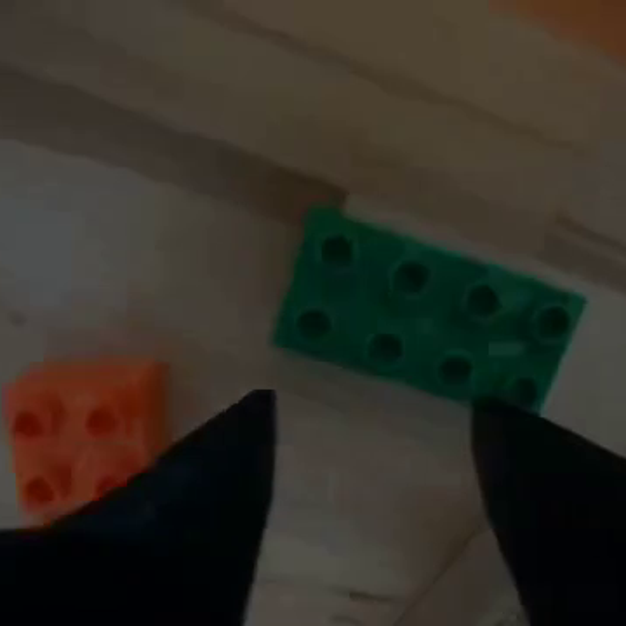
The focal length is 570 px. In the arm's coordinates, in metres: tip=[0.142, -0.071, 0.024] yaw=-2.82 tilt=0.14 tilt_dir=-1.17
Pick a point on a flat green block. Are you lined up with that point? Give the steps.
Flat green block: at (425, 331)
Going straight down, the gripper lands at: (376, 382)
Gap right in the image ≈ 0.011 m
Gap up in the image ≈ 0.012 m
Image right, in the arm's axes = (cos(yaw), sin(yaw)) = (cos(-2.82), sin(-2.82)) = (-0.949, -0.316)
Image up, in the arm's axes = (-sin(yaw), cos(yaw)) = (0.316, -0.949)
Move = gap right * image right + gap up * image up = 0.011 * (-0.949, -0.316) + 0.012 * (0.316, -0.949) = (-0.007, -0.015) m
New position = tip + move = (0.142, -0.071) + (-0.007, -0.015) = (0.135, -0.086) m
Distance to move = sqrt((-0.007)^2 + (-0.015)^2) = 0.017 m
Lined up (within 0.02 m)? 0.017 < 0.02, so yes
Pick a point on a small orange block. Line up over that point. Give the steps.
Small orange block: at (79, 433)
Going straight down, the gripper lands at: (376, 382)
Gap right in the image ≈ -0.066 m
Gap up in the image ≈ -0.013 m
Image right, in the arm's axes = (cos(yaw), sin(yaw)) = (cos(-2.82), sin(-2.82)) = (-0.949, -0.316)
Image up, in the arm's axes = (-sin(yaw), cos(yaw)) = (0.316, -0.949)
Move = gap right * image right + gap up * image up = -0.066 * (-0.949, -0.316) + (-0.013) * (0.316, -0.949) = (0.059, 0.033) m
New position = tip + move = (0.142, -0.071) + (0.059, 0.033) = (0.201, -0.038) m
Distance to move = sqrt(0.059^2 + 0.033^2) = 0.068 m
Lined up before the move (within 0.02 m)? 0.068 >= 0.02, so no
